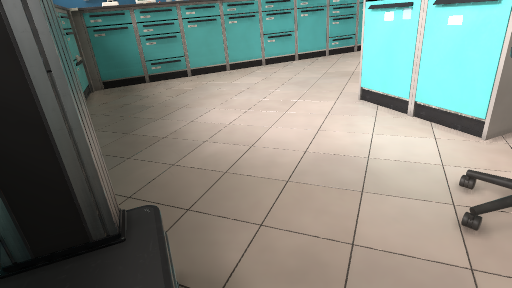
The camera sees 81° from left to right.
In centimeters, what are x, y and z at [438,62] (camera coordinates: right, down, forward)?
(101.3, -45.2, 165.7)

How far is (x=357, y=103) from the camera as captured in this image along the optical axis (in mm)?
2266

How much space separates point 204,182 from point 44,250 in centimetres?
77.8

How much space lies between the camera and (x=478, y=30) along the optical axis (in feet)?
4.70

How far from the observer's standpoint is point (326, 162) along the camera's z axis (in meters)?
1.45

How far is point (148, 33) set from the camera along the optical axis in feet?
11.69

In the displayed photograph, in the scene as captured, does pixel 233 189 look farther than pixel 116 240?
Yes

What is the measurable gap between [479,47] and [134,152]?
6.213 feet

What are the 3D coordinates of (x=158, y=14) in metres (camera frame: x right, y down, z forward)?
(-1.153, -1.532, 3.532)

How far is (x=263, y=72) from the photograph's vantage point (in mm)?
3768

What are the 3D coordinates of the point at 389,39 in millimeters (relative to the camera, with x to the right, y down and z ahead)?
(865, -677, 1936)

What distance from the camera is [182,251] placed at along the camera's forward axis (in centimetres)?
97.1

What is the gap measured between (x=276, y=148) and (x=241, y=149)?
0.20m

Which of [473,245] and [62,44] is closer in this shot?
[62,44]

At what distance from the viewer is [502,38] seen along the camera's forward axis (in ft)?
4.42

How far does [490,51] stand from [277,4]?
3.09m

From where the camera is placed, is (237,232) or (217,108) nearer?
(237,232)

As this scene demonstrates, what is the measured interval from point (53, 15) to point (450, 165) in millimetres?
1495

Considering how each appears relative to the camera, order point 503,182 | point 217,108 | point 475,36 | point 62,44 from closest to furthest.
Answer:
point 62,44, point 503,182, point 475,36, point 217,108

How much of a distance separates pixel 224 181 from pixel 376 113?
1.23m

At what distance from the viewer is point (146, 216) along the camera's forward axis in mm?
745

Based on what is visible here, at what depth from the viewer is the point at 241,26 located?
3939 millimetres

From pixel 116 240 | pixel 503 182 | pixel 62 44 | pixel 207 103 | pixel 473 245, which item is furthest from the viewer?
pixel 207 103
